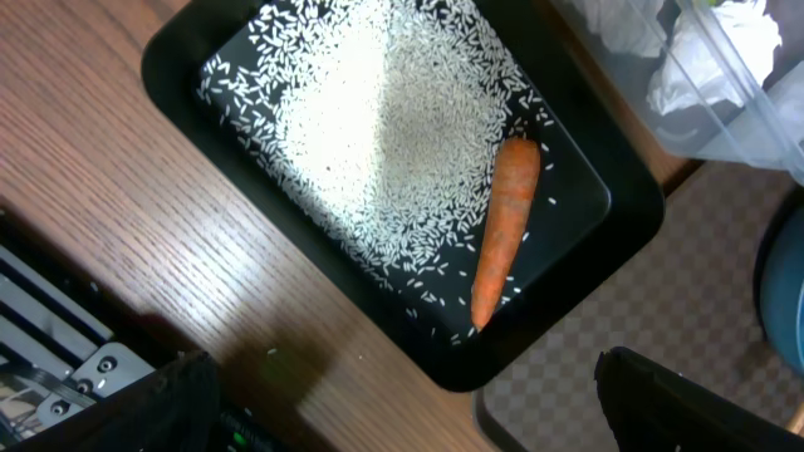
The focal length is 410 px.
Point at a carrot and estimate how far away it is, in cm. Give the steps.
Pixel: (518, 167)
Edge pixels: (491, 317), (522, 139)
Size in the image = sqrt((522 - 491)**2 + (317 - 139)**2) = 181 px
True size ~ 12.0 cm
Distance = focal length * true size / size in the image = 410 * 12.0 / 181 = 27.2 cm
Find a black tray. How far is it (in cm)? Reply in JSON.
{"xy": [601, 224], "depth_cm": 29.1}
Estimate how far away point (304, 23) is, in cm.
24.1
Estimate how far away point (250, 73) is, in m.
0.24
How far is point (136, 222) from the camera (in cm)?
25.3
